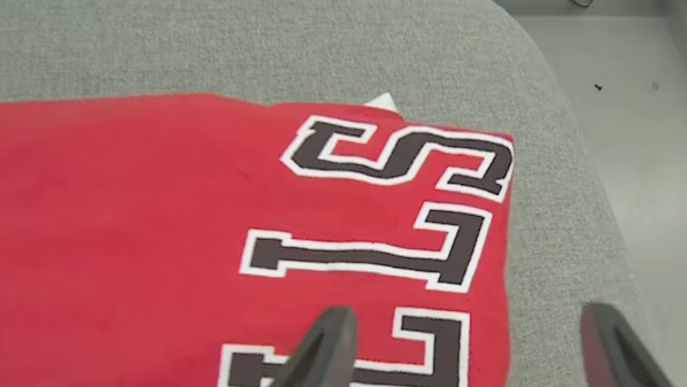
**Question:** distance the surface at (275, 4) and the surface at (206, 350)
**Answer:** 17 centimeters

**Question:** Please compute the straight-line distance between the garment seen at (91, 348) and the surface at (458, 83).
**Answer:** 19 centimeters

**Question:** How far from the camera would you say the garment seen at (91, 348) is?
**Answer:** 15 centimeters

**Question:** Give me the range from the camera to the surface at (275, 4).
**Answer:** 27 centimeters

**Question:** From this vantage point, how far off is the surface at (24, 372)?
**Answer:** 15 centimeters

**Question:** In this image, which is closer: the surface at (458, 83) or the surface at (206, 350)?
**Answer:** the surface at (206, 350)

